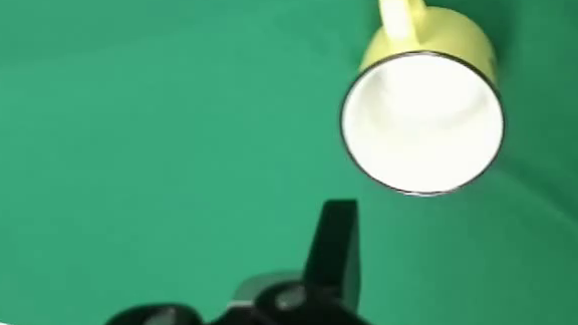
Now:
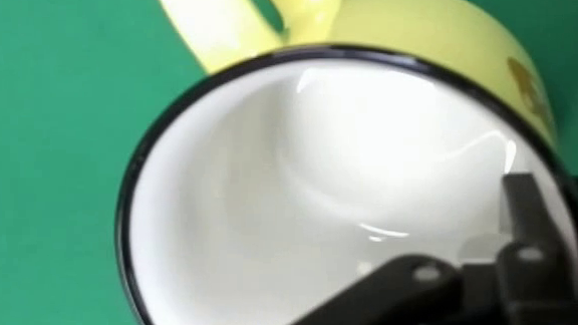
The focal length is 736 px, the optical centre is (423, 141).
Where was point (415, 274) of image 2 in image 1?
on the gripper
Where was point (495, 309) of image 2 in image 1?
on the gripper
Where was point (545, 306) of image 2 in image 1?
on the gripper
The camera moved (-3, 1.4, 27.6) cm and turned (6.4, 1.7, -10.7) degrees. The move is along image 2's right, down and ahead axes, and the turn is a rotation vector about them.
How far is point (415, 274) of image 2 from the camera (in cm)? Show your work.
In image 1: it moves with the camera, so can't triangulate
Depth by eye ≈ 11.8 cm
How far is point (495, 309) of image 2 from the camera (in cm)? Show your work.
In image 1: it moves with the camera, so can't triangulate
Depth by eye ≈ 12.0 cm
